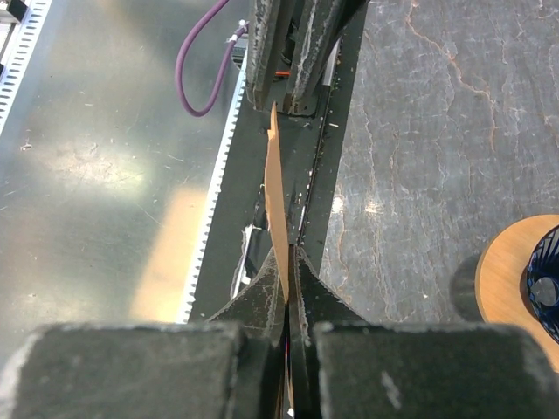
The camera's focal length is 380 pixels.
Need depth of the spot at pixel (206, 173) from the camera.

19.6 in

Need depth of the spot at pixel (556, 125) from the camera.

17.5 in

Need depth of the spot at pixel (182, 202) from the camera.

19.5 in

